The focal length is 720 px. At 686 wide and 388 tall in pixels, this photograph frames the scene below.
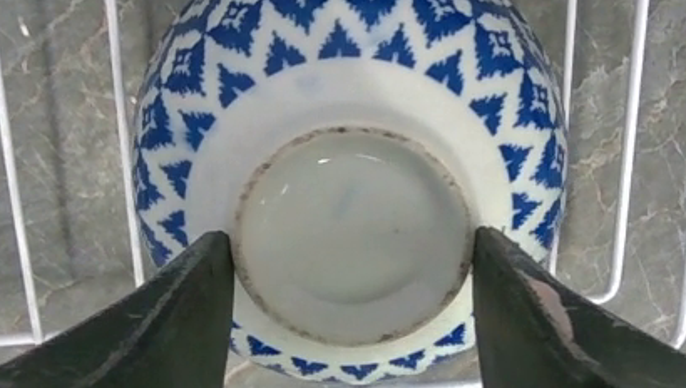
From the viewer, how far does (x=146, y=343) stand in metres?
0.09

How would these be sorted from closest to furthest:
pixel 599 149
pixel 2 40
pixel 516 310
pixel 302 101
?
1. pixel 516 310
2. pixel 302 101
3. pixel 2 40
4. pixel 599 149

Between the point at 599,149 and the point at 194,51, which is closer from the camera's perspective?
the point at 194,51

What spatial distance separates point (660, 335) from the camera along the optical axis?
0.26 m

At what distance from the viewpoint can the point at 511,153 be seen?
15.3 centimetres

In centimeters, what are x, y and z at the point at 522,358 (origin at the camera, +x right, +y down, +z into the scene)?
(2.5, 2.3, 10.2)

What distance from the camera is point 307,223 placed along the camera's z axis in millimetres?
142

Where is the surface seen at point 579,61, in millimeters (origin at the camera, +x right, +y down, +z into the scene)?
(74, -41, 221)

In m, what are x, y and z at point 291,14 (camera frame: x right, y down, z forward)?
(-0.010, -0.037, 0.147)

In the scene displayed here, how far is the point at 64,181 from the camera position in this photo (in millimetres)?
215

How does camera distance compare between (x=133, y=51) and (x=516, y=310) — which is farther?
(x=133, y=51)

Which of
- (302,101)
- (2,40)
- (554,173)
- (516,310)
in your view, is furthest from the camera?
(2,40)

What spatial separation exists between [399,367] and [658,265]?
0.12 m

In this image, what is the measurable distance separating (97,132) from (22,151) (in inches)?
0.87

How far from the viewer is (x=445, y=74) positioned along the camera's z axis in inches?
5.76

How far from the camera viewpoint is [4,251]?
0.721 ft

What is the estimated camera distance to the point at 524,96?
0.509ft

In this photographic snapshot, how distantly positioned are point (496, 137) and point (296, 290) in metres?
0.05

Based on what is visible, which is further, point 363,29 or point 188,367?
point 363,29

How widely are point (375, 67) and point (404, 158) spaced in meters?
0.02

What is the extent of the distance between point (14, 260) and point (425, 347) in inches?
5.19

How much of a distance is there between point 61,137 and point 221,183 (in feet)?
0.29

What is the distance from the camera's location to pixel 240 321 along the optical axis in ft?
0.52
